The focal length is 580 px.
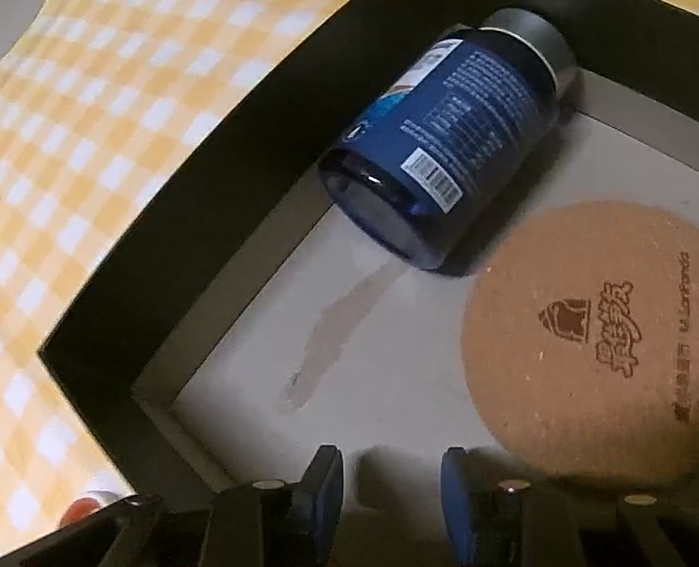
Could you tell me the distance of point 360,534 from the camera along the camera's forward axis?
171 mm

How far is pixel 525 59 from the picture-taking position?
17.6 cm

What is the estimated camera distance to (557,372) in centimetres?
16.0

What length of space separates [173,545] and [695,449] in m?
0.137

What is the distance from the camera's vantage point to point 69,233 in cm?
28.4

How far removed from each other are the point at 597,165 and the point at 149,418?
18.6cm

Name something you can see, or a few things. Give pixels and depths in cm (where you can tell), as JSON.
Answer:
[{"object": "blue supplement bottle", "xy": [450, 141], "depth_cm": 16.7}, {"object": "cork coaster", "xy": [612, 346]}]

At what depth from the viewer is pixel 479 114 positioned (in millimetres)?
169

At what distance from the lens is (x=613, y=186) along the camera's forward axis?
0.642 feet

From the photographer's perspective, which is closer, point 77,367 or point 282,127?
point 77,367

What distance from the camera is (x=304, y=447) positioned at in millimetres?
190

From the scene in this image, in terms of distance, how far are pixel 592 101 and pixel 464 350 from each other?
0.114 m

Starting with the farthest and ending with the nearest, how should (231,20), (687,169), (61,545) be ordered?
(231,20)
(687,169)
(61,545)

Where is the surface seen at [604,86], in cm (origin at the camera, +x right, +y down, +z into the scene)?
(9.3, -7.5, 19.1)

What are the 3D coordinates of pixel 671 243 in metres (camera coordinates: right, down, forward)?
(0.103, -0.015, 0.165)

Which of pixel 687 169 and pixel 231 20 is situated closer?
pixel 687 169

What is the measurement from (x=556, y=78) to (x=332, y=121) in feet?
0.266

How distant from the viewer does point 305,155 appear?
0.203m
